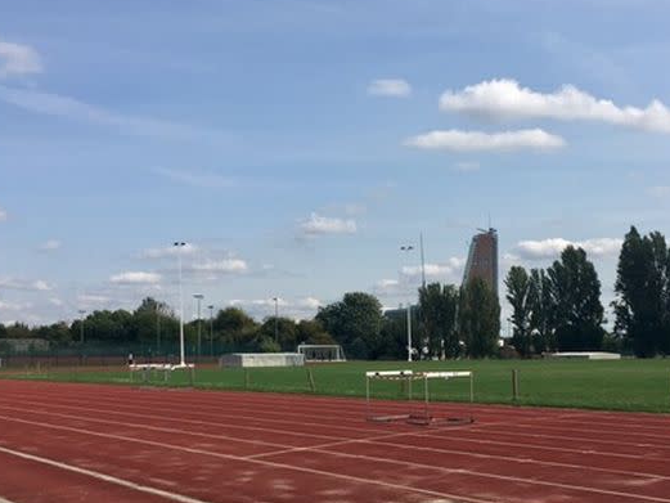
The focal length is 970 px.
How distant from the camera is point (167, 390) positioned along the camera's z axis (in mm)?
39680

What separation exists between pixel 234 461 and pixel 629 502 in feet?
21.7

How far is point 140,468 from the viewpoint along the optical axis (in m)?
14.2

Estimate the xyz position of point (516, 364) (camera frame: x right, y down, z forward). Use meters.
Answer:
(13.34, 8.34, 70.35)

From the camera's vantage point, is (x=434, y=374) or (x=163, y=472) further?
(x=434, y=374)

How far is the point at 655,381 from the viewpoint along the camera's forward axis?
36277mm

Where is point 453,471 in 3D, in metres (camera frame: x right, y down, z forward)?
(1.59, 2.96, 12.83)

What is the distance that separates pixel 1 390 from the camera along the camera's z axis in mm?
42363

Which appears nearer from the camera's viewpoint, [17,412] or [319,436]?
[319,436]

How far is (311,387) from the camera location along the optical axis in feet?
113

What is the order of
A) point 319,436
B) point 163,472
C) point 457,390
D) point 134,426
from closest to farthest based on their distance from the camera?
point 163,472
point 319,436
point 134,426
point 457,390

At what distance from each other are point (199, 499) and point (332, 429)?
883 cm

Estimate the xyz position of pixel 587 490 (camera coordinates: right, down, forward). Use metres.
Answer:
(2.90, 2.75, 10.90)

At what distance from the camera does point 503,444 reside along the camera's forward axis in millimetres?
15914

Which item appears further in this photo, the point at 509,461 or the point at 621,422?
the point at 621,422

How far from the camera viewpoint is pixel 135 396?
35.3 meters

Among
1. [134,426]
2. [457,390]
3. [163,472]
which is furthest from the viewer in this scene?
[457,390]

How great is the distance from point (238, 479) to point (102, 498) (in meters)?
1.99

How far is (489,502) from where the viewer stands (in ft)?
33.6

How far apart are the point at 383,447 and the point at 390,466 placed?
250cm

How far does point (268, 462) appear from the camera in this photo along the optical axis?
1442cm

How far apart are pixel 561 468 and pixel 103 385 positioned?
36906 millimetres

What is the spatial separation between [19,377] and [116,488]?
168ft
